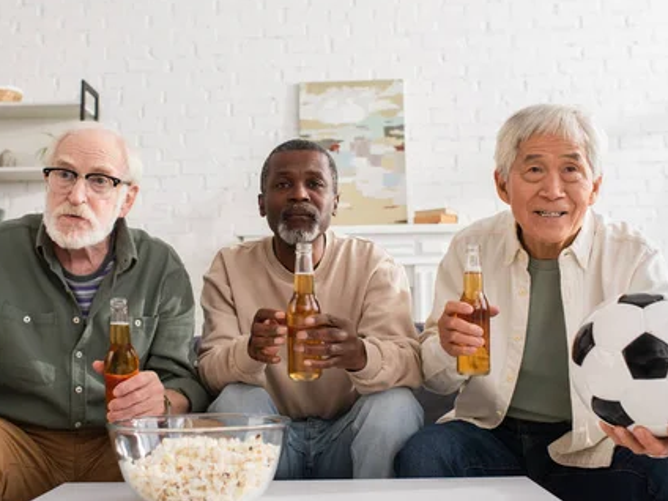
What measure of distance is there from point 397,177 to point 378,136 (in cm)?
25

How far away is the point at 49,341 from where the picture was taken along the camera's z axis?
76.0 inches

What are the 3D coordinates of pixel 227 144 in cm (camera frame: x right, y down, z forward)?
(-59, -59, 457)

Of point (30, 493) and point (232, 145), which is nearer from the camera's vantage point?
point (30, 493)

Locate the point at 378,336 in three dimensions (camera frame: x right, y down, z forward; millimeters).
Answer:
(110, 211, 2040)

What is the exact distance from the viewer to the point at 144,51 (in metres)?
4.60

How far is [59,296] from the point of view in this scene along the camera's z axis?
196cm

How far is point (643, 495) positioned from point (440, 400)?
70 centimetres

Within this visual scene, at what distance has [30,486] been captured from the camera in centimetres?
179

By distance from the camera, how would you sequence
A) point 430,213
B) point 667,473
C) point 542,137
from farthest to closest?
point 430,213 > point 542,137 > point 667,473

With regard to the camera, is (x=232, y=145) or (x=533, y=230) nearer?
(x=533, y=230)

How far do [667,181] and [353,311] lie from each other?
299cm

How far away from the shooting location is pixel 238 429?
1.30 metres

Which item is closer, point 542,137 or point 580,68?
point 542,137

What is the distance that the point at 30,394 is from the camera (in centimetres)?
190

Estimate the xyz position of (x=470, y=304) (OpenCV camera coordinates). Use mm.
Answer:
(267, 106, 1637)

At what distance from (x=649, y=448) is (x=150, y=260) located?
4.03 feet

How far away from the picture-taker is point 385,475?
1794 mm

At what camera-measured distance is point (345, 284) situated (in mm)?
2147

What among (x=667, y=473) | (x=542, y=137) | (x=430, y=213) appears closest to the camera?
(x=667, y=473)

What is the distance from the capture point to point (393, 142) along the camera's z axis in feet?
14.7

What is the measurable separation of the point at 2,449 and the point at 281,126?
10.1 feet

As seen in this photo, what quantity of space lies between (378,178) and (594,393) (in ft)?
10.2
